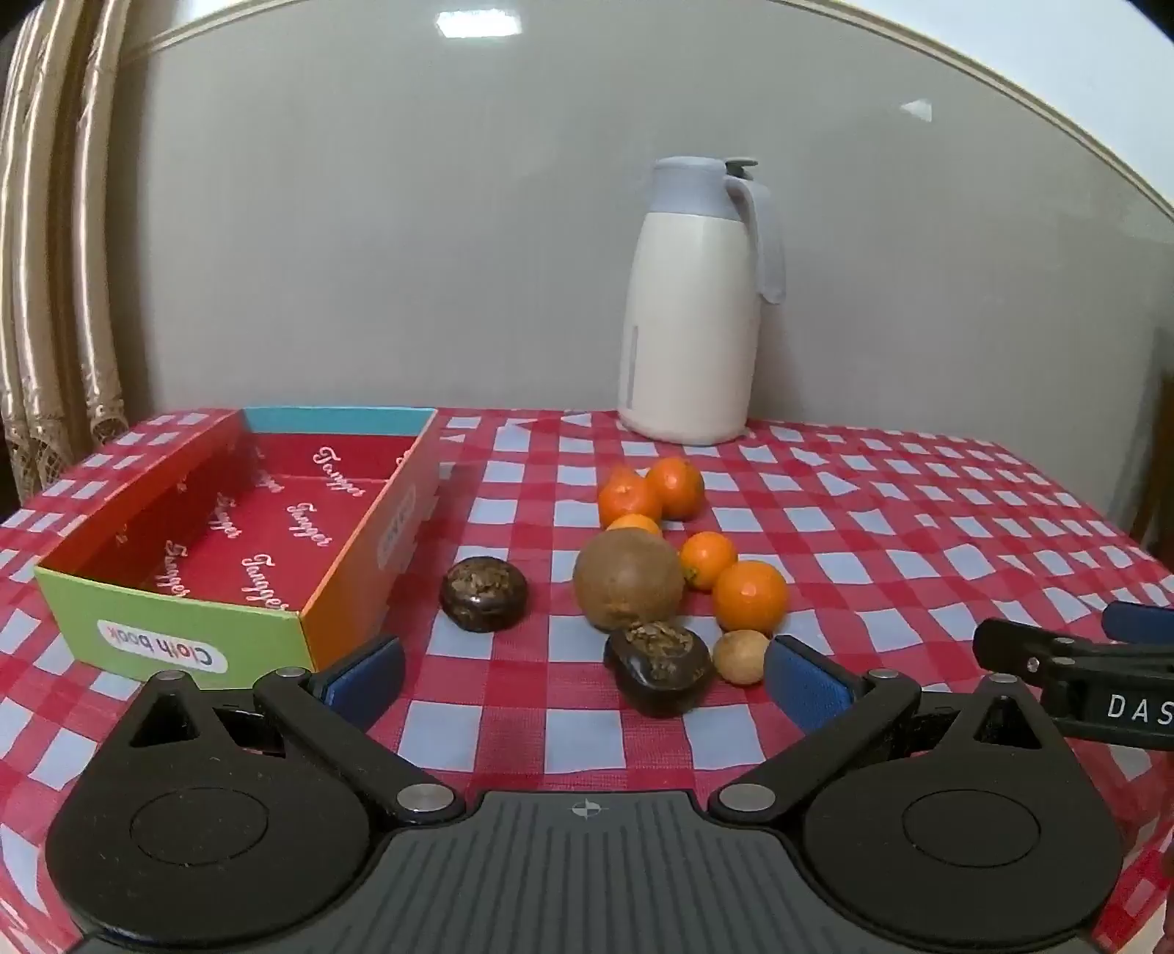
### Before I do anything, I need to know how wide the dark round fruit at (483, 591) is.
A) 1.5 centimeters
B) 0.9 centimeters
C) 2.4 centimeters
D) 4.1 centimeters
D

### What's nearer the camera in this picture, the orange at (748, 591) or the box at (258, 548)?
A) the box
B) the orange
B

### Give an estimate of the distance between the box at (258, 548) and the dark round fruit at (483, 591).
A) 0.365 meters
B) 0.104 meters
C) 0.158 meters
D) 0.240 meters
C

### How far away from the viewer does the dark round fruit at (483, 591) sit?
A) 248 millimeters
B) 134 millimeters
A

